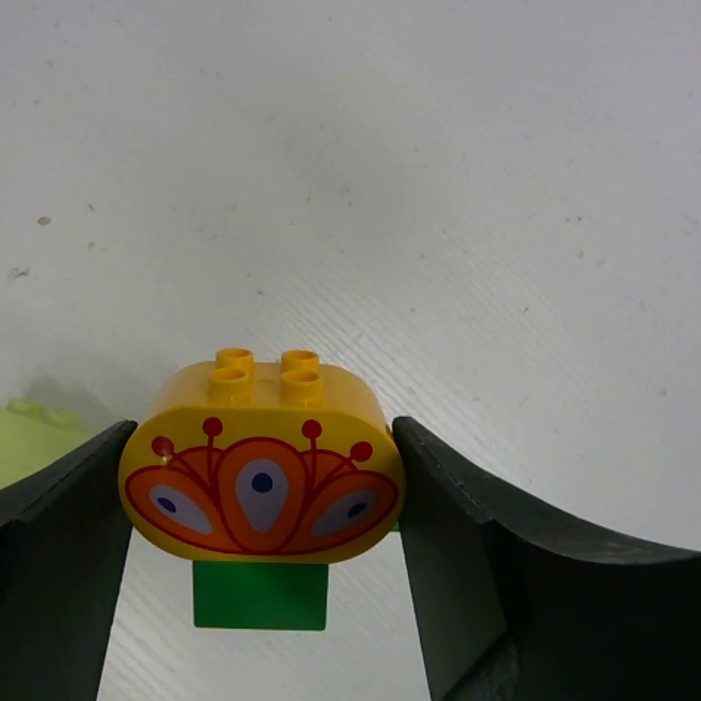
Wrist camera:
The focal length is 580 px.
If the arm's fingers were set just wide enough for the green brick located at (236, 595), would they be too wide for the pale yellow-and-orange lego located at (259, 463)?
no
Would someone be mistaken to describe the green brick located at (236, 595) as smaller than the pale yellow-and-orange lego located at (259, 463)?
no
